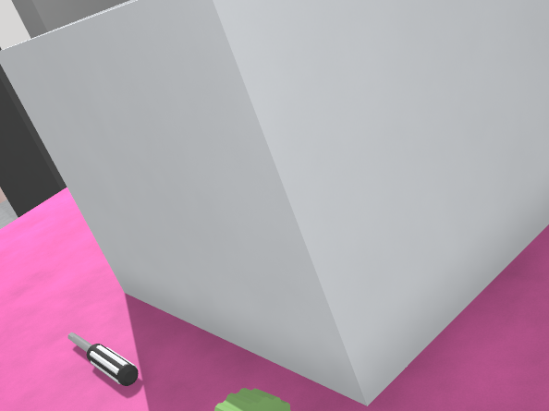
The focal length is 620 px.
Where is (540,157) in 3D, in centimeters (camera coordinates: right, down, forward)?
(17.1, -3.1, 39.8)

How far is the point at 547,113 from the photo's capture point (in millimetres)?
398

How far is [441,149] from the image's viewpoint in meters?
0.336

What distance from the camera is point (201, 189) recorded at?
0.335 metres

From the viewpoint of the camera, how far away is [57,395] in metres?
0.439

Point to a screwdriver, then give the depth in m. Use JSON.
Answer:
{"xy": [107, 361], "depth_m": 0.428}

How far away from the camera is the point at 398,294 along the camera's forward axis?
326mm

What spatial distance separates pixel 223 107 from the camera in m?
0.277

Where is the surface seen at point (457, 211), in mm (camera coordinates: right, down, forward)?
(103, 4, 350)

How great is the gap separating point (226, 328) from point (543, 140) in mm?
240

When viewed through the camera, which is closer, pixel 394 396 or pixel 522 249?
pixel 394 396

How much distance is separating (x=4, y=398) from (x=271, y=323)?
23.7 centimetres

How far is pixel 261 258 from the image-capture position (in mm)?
324

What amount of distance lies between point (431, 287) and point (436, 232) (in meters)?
0.031

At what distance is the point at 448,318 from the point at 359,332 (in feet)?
0.239

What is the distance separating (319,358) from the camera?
333 millimetres
